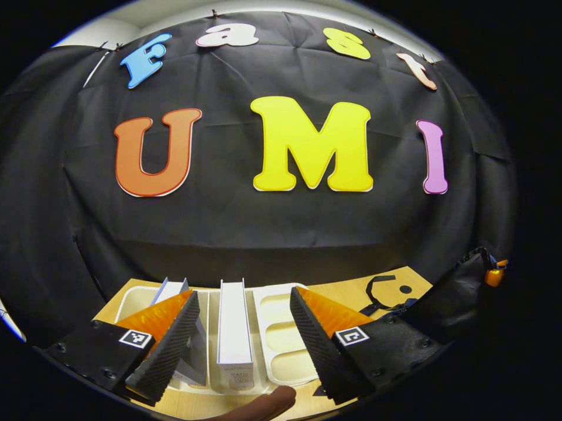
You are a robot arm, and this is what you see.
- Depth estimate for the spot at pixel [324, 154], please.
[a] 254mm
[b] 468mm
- [b]
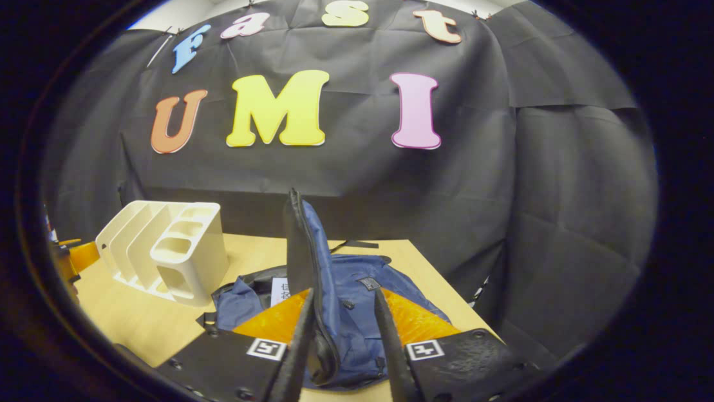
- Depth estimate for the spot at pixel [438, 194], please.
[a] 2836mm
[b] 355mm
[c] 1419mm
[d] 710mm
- [d]
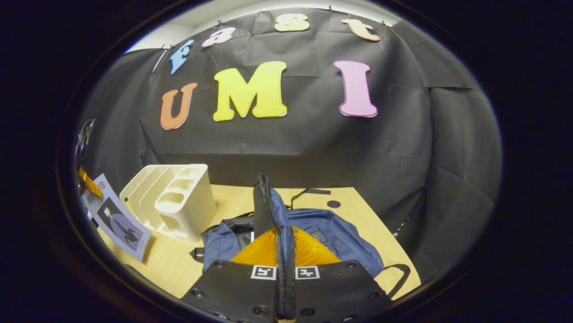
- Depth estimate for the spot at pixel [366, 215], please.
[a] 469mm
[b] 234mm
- [a]
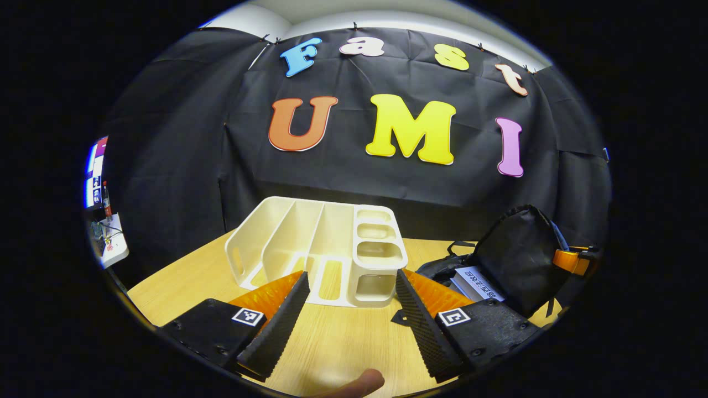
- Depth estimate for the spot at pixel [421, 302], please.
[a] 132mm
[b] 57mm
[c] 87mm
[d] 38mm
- [c]
